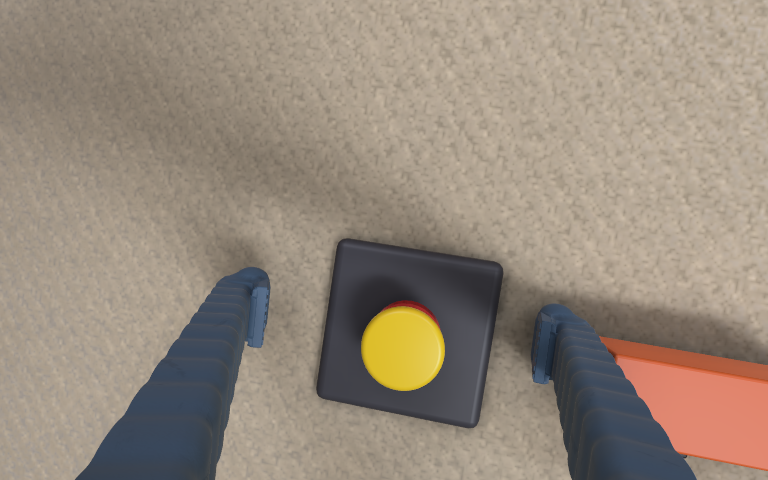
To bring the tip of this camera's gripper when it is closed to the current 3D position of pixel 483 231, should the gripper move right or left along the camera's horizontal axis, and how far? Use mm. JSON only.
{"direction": "right", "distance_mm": 59}

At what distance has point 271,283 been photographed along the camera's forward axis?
1.062 feet

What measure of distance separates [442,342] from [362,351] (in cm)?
5.0

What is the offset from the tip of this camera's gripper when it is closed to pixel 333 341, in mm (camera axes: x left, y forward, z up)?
(47, 10, -18)

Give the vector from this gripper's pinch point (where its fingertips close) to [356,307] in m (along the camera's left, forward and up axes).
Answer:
(0.030, 0.007, 0.007)

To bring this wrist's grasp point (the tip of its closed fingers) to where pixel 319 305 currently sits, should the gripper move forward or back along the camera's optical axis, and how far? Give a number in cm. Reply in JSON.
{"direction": "forward", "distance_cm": 2.2}

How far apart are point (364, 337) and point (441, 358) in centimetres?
4.8

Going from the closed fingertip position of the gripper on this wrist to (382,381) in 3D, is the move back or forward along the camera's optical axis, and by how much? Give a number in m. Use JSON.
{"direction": "back", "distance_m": 0.034}

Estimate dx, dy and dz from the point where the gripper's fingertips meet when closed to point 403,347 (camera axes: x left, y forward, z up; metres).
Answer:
(-0.001, -0.036, -0.011)

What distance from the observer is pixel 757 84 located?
280mm

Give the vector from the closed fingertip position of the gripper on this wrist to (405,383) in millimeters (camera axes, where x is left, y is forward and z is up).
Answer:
(-2, -36, -33)

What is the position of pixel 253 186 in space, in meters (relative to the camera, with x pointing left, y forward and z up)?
(0.098, 0.323, 0.040)

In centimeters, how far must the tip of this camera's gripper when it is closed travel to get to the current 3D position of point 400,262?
3.9

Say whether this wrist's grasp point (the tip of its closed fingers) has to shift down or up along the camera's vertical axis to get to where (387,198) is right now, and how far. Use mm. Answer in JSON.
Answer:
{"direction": "up", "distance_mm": 85}

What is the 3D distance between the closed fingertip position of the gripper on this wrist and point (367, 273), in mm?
39

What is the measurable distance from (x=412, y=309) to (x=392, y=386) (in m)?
0.049

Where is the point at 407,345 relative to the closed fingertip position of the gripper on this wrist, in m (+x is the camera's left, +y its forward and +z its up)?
(-0.003, -0.036, -0.009)

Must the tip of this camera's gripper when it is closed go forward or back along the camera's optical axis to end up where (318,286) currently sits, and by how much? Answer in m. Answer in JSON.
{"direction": "forward", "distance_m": 0.022}

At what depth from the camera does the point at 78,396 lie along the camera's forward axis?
346 millimetres

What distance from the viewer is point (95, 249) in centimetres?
34.0
